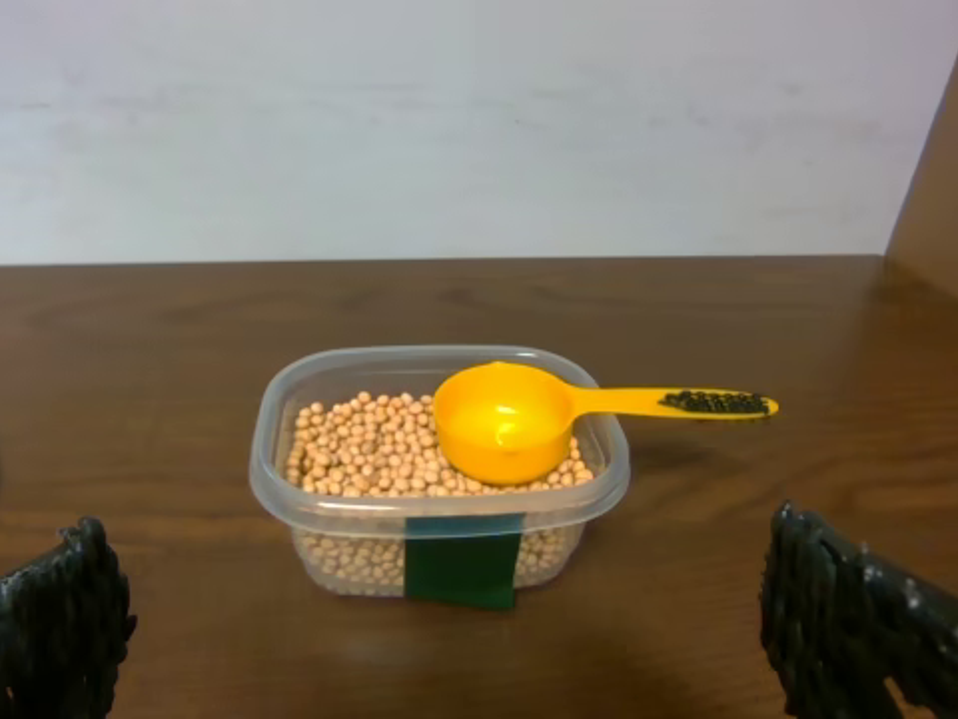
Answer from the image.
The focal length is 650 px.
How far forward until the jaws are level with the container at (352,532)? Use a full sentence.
Along the tool axis, the container sits beyond the tool tip by 11.9 cm.
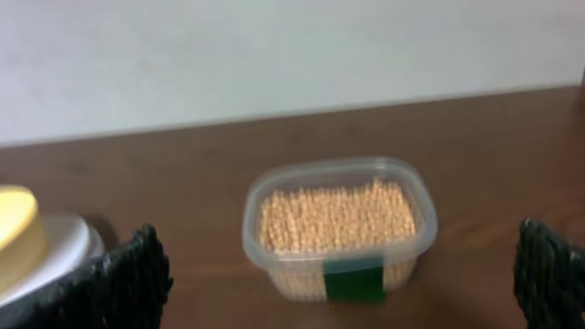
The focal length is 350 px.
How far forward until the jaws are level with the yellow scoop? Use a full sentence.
Along the tool axis, the yellow scoop sits beyond the tool tip by 15.7 cm.
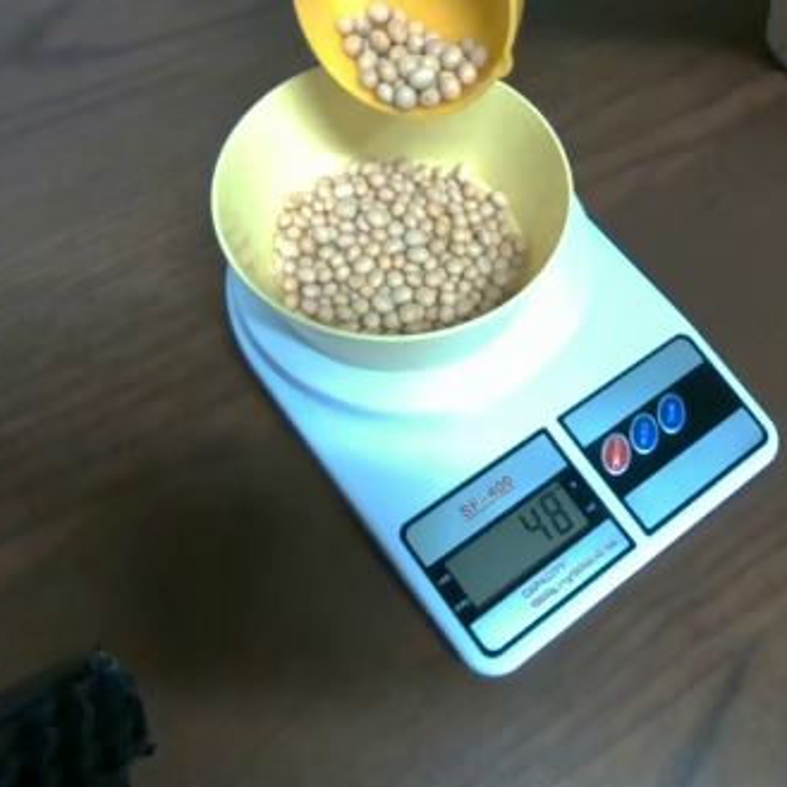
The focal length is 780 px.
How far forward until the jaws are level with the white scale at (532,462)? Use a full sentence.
Along the tool axis, the white scale sits beyond the tool tip by 18.1 cm.
